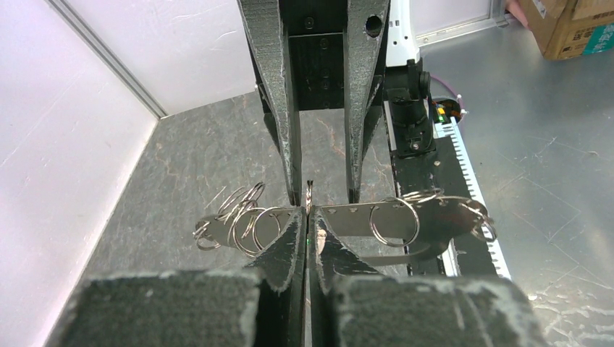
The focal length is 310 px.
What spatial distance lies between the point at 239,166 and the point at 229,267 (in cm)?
25.3

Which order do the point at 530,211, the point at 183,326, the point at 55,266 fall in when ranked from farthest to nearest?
the point at 55,266 > the point at 530,211 > the point at 183,326

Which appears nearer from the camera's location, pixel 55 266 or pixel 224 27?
pixel 55 266

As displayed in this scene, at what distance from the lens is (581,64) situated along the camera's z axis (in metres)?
0.59

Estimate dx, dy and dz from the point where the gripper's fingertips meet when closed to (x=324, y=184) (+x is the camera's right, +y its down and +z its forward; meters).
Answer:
(0.027, 0.001, 0.470)

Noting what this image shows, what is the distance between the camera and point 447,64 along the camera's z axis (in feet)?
2.34

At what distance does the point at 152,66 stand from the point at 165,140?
22.4 cm

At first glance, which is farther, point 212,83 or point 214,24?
point 212,83

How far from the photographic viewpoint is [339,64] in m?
0.18

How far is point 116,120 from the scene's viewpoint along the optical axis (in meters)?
0.89

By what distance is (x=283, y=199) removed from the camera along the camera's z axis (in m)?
0.63

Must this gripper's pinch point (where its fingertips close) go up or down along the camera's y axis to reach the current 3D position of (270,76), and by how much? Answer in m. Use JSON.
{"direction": "up", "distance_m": 0.065}

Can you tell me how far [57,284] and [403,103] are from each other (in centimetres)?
81.7

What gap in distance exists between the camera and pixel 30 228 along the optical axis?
0.65 meters

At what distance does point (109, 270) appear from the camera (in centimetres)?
67.4

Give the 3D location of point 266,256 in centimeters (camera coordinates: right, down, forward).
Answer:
(-1.3, 2.4, 9.0)

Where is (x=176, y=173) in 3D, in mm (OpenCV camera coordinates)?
(-351, -4, 807)

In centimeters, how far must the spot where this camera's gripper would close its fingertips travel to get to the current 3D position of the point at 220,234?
5.0

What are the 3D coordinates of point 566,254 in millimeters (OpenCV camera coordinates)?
(336, 106, 408)

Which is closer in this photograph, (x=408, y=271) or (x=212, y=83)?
(x=408, y=271)

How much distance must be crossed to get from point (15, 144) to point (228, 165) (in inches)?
17.14

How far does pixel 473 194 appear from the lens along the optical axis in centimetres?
50.1

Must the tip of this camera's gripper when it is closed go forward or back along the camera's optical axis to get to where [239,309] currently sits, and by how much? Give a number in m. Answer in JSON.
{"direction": "back", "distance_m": 0.118}

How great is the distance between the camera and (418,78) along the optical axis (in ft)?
1.71

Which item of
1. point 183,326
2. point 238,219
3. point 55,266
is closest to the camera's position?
point 183,326

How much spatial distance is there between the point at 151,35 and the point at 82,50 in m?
0.18

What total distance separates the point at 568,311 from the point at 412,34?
0.43 meters
